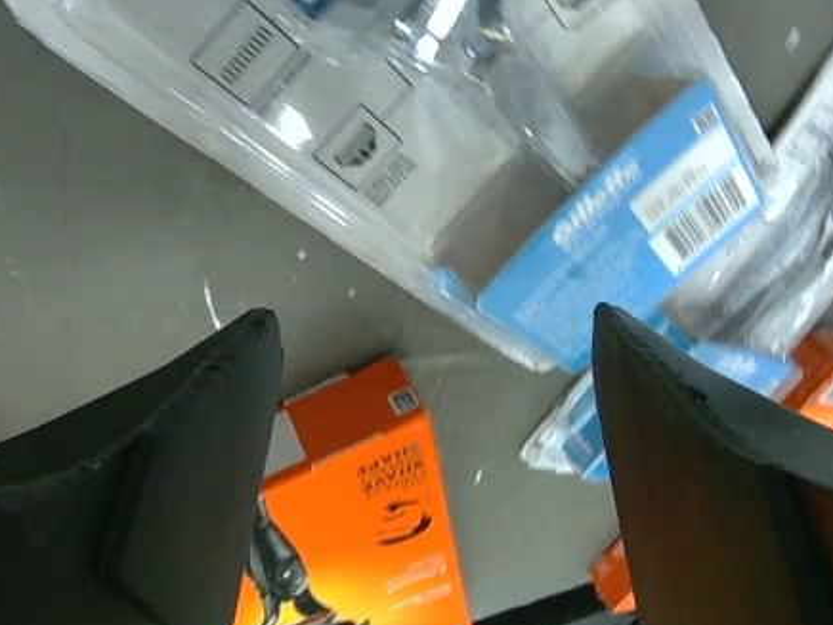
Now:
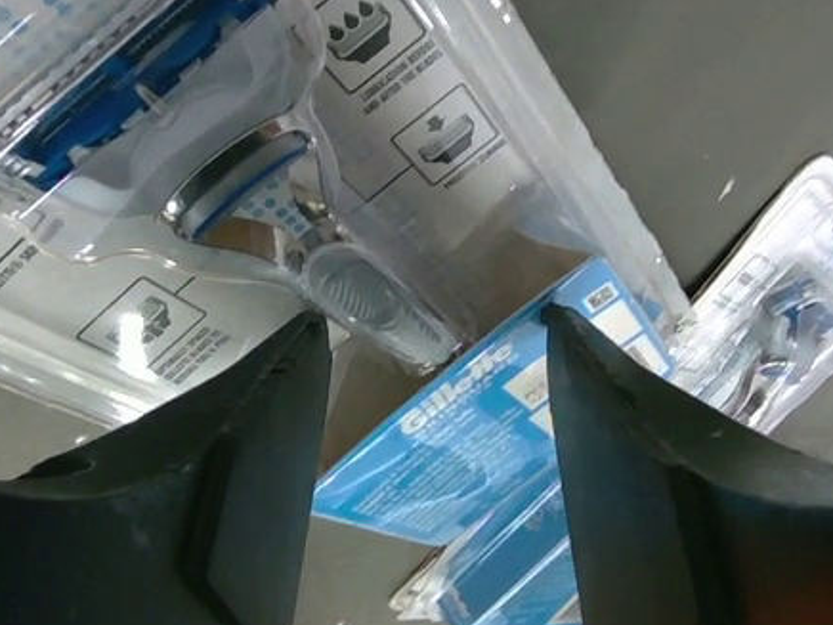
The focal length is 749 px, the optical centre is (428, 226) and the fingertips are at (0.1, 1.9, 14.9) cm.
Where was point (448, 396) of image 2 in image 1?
[588, 208]
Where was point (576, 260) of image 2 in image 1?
[682, 90]
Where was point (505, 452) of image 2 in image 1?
[628, 276]
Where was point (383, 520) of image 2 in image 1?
[533, 333]
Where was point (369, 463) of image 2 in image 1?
[527, 270]
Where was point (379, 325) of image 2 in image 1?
[540, 134]
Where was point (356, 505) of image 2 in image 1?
[516, 312]
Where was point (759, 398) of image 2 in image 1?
[832, 246]
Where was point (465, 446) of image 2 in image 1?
[598, 264]
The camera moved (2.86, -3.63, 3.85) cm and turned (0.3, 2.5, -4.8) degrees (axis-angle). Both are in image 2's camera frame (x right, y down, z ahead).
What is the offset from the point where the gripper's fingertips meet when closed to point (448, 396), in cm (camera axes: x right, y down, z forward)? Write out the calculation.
Same point in image 1: (588, 208)
Lens distortion: small
Without the rotation = (588, 208) rotated by (-0.3, -2.5, 4.8) degrees = (555, 224)
Disparity in y = 224 − 396 = -172 px
Pixels from centre = 224 − 226 = -2 px
Depth = (focal length × move down − pixels from centre × move ahead) ÷ disparity = (749 × (-3.63) − (-2) × 3.85) ÷ (-172) = (-2718.87 − (-7.7)) ÷ (-172) = -2711.17 ÷ (-172) = 15.8 cm
Right of the camera = (x − centre x) × depth ÷ focal length = (448 − 428) × 15.8 ÷ 749 = 0.4 cm
Down from the camera = (y − centre y) × depth ÷ focal length = (396 − 226) × 15.8 ÷ 749 = 3.6 cm
Offset = (right, down, depth) − fingertips = (0.4, 3.6, 15.8) − (0.1, 1.9, 14.9) = (0.3, 1.7, 0.9) cm
Between the fingers? maybe
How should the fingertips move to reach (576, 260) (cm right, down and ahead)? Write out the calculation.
Same point in image 1: (682, 90)
Lens distortion: small
Without the rotation = (682, 90) rotated by (-0.3, -2.5, 4.8) degrees = (656, 116)
Disparity in y = 116 − 260 = -144 px
Pixels from centre = 116 − 226 = -110 px
Depth = (focal length × move down − pixels from centre × move ahead) ÷ disparity = (749 × (-3.63) − (-110) × 3.85) ÷ (-144) = (-2718.87 − (-423.5)) ÷ (-144) = -2295.37 ÷ (-144) = 15.9 cm
Right of the camera = (x − centre x) × depth ÷ focal length = (576 − 428) × 15.9 ÷ 749 = 3.1 cm
Down from the camera = (y − centre y) × depth ÷ focal length = (260 − 226) × 15.9 ÷ 749 = 0.7 cm
Offset = (right, down, depth) − fingertips = (3.1, 0.7, 15.9) − (0.1, 1.9, 14.9) = (3.0, -1.2, 1.0) cm
Between the fingers? no
